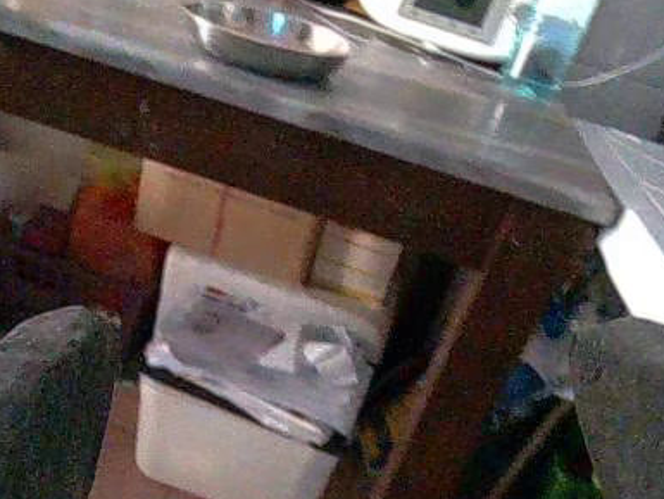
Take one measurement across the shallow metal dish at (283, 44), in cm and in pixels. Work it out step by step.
True span ~ 12.8 cm
Edge pixels: (190, 18), (343, 62)
Span in pixels = sqrt((343 - 190)**2 + (62 - 18)**2) = 159 px
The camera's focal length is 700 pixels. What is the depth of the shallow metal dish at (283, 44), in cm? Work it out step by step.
Depth = focal length * true span / span in pixels = 700 * 12.8 / 159 = 56.4 cm
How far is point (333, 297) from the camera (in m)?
1.129
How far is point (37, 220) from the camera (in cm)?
124.4
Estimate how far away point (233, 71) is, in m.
0.559
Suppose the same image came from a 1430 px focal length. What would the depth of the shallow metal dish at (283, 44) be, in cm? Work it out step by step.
Depth = focal length * true span / span in pixels = 1430 * 12.8 / 159 = 115.1 cm
